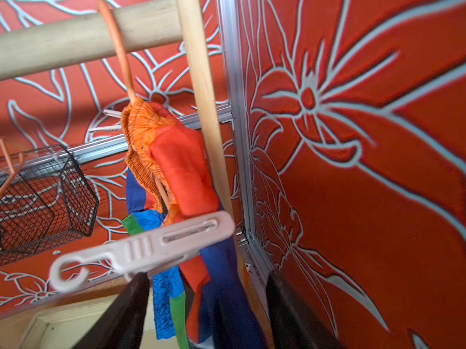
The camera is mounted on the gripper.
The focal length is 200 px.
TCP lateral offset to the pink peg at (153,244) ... 1 in left.
